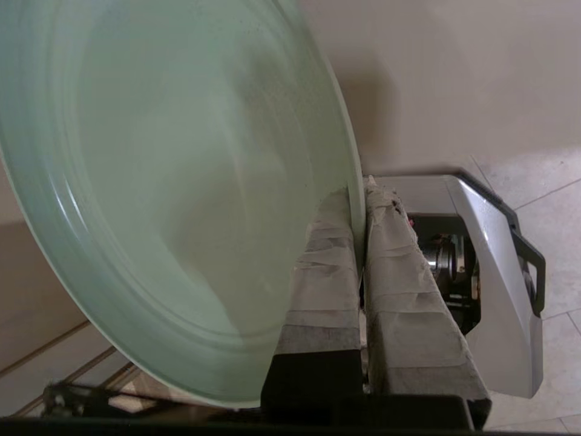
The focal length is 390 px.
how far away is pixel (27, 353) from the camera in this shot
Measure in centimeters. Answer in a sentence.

It's 168 cm away.

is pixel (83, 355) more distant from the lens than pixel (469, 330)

yes

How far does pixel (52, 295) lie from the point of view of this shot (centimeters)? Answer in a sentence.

It's about 167 cm away.

